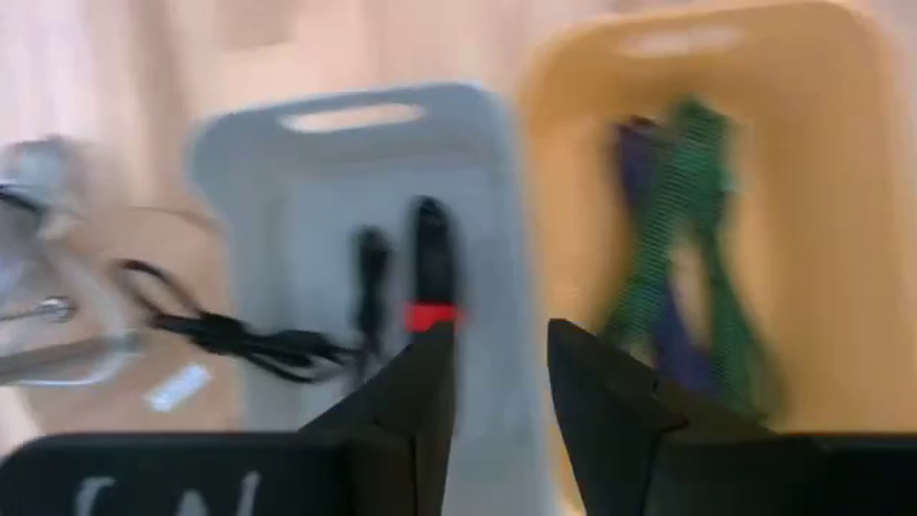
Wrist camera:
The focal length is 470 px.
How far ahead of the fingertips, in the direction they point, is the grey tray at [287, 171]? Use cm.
About 16.2cm, forward only.
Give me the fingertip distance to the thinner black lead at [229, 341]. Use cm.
14.3cm.
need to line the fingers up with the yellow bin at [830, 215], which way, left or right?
It's right for the yellow bin at [830, 215].
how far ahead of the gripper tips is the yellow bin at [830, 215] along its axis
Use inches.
That'd be 3.8in.
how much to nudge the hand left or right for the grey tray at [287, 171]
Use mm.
108mm to the left to line up with the grey tray at [287, 171].
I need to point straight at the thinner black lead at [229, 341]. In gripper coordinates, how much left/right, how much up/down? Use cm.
To line the gripper up with the thinner black lead at [229, 341] in its own frame, it should move 11.1cm to the left and 4.5cm down.
